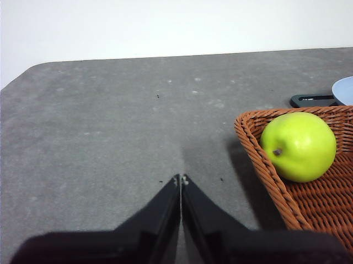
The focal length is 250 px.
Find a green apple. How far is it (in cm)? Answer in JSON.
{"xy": [298, 146], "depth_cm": 23.6}
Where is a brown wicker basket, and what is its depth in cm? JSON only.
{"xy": [314, 204], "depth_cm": 25.2}
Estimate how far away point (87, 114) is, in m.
0.45
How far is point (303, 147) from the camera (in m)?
0.23
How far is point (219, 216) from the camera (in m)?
0.09
